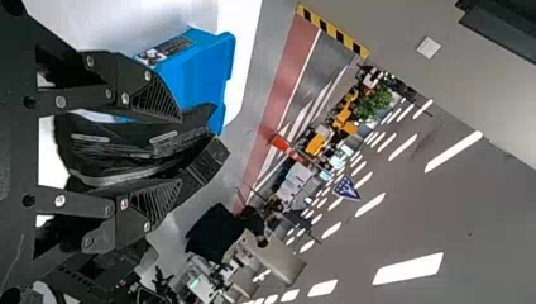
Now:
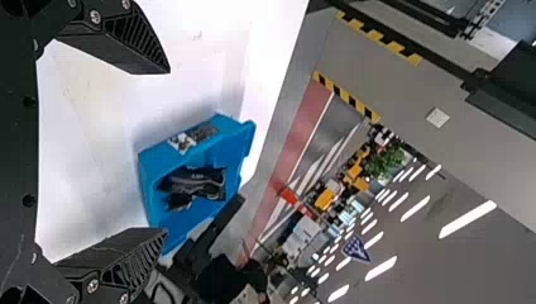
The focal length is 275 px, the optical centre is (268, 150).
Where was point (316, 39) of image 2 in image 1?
out of view
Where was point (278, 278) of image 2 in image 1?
[274, 222]
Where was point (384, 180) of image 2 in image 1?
[373, 123]
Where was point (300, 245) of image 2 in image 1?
[293, 190]
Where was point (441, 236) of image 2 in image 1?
[427, 170]
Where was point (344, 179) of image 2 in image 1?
[333, 124]
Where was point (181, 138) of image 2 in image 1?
[151, 54]
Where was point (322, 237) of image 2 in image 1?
[314, 181]
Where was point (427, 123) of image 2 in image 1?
[418, 54]
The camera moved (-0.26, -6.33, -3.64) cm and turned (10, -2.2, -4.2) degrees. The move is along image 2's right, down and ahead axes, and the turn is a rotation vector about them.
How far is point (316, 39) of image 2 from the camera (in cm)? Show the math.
Same point in image 1: out of view, so can't triangulate
Depth ≈ 235.8 cm
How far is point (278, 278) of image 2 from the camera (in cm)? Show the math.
Same point in image 1: (274, 222)
Lens distortion: small
Without the rotation = (274, 222) rotated by (-10, 2.2, 4.2) degrees = (278, 277)
Disparity in y = 277 - 278 = -1 px, too small to triangulate
Depth ≈ 748.4 cm
